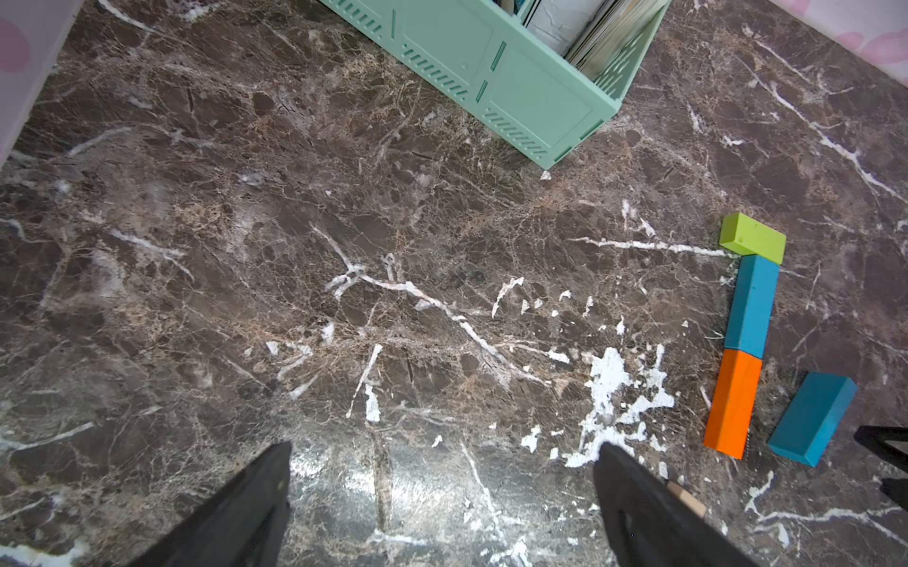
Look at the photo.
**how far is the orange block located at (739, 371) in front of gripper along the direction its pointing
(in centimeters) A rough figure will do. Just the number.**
17

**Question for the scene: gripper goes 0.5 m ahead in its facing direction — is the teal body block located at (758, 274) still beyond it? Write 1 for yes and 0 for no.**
0

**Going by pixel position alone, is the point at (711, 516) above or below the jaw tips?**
below

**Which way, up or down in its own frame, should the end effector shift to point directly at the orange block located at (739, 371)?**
down

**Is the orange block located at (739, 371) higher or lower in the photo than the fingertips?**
higher

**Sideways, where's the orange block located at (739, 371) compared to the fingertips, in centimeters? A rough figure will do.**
right 27

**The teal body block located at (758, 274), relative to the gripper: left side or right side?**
right

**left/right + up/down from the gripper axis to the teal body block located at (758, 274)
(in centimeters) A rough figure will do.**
right 30, down 4

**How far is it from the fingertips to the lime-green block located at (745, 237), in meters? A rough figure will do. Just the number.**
0.37

